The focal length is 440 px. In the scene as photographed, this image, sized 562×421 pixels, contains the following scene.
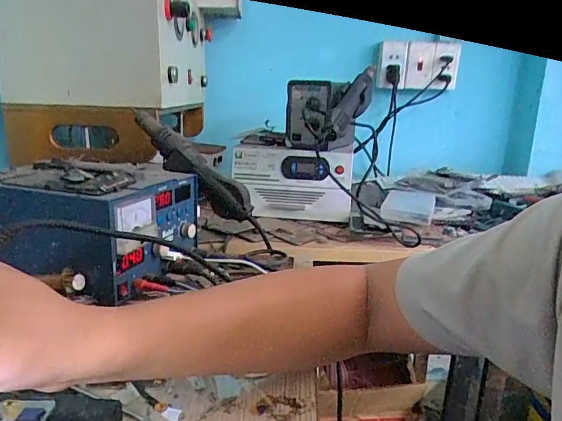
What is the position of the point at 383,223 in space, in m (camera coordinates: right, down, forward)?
(0.184, 0.024, 0.793)

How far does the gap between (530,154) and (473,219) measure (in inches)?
14.48

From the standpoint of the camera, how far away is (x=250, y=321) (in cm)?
34.0

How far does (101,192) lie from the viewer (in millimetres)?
476

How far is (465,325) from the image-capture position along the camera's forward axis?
12.77 inches

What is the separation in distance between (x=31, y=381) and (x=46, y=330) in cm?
3.0

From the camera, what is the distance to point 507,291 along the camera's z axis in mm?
308

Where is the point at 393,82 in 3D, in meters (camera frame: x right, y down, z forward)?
(0.291, -0.332, 1.137)

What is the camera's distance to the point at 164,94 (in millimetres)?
853

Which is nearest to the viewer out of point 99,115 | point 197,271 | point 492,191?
point 197,271

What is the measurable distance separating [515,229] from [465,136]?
895mm

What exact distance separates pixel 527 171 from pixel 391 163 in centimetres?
35.0

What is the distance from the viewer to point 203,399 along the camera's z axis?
37.3 centimetres

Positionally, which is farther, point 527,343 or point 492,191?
point 492,191

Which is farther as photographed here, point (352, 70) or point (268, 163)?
point (352, 70)

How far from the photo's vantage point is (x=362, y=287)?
38.8cm

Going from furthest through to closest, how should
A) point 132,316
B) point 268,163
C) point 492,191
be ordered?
point 492,191, point 268,163, point 132,316

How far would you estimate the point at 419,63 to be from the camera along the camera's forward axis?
1105 millimetres

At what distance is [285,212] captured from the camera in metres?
0.89

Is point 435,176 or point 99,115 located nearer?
point 99,115

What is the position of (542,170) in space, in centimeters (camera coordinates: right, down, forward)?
(68.2, -10.4, 114.6)

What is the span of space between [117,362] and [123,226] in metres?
0.23

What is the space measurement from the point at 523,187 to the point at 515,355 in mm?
919
